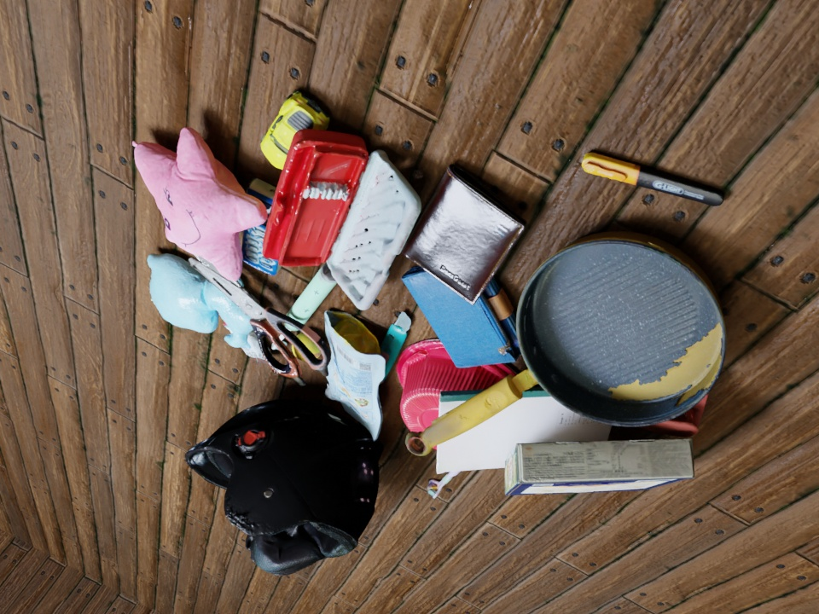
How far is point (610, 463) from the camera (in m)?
0.844
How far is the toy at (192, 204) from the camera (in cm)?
87.9
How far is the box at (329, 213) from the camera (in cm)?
81.8
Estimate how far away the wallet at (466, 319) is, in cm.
86.3
